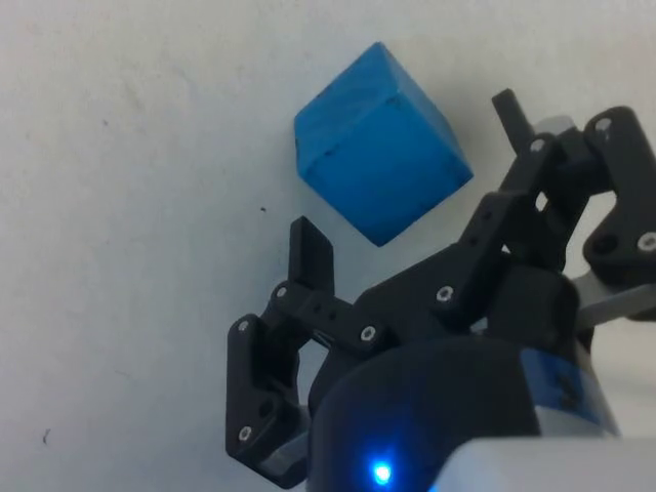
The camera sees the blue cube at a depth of 23 cm.
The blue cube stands 5 cm high.
